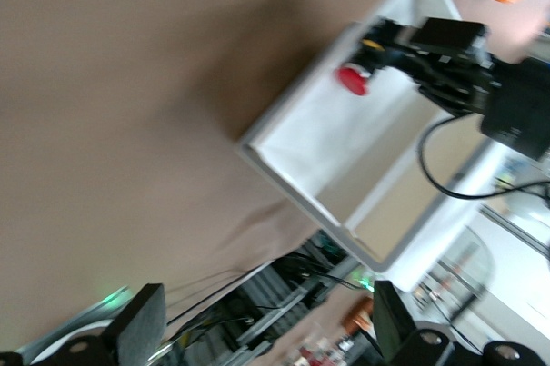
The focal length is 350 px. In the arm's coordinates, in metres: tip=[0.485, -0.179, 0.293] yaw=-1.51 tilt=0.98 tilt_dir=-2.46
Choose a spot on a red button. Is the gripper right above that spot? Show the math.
Red button: pixel (348, 75)
Going straight down, the gripper lands at: (64, 43)
Gap right in the picture ~ 0.214 m
Gap up in the picture ~ -0.054 m
Picture right, in the arm's axes = (cos(yaw), sin(yaw)) = (cos(-1.51), sin(-1.51)) = (0.061, -0.998)
Picture up, in the arm's axes = (-sin(yaw), cos(yaw)) = (0.998, 0.061)
Move = gap right * picture right + gap up * picture up = 0.214 * (0.061, -0.998) + (-0.054) * (0.998, 0.061) = (-0.041, -0.217) m
Goal = tip + move = (0.485, -0.179) + (-0.041, -0.217) = (0.444, -0.396) m
Length of the move = sqrt((-0.041)**2 + (-0.217)**2) = 0.221 m
Lined up (within 0.02 m)? 0.221 >= 0.02, so no
